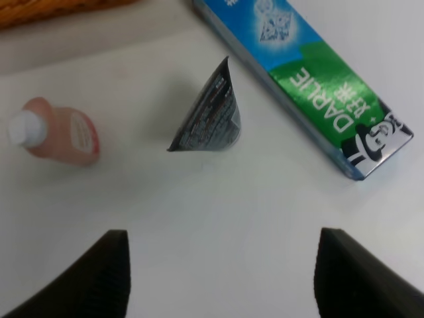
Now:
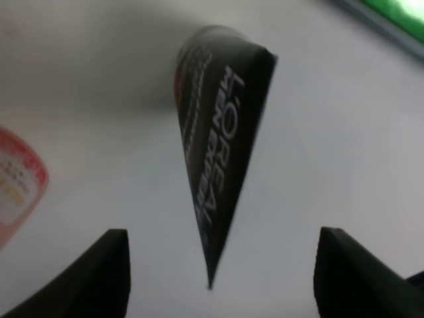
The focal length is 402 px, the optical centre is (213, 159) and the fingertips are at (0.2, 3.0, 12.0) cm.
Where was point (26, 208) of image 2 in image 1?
[83, 152]
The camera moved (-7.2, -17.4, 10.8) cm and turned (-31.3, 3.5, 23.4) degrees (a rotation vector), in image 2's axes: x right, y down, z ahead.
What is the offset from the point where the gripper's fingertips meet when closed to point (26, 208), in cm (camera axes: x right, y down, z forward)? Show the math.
In image 1: (83, 152)
Lens distortion: small
Corrected for the turn = (83, 152) rotated by (31.3, -3.5, -23.4) degrees = (-5, -18)
Shift in y = -18 - 208 = -226 px
Pixels from centre = -18 - 159 = -177 px
Depth = (focal length * move down - pixels from centre * move ahead) / shift = (402 * (-17.4) - (-177) * 10.8) / (-226) = (-6994.8 - (-1911.6)) / (-226) = -5083.2 / (-226) = 22.5 cm
Right of the camera ≈ -10.3 cm
Down from the camera ≈ 2.7 cm
From the fingertips = (right, down, depth) - fingertips = (-10.3, 2.7, 22.5) - (0.2, 3.0, 12.0) = (-10.5, -0.3, 10.5) cm
Would the fingertips close on that exact spot? no
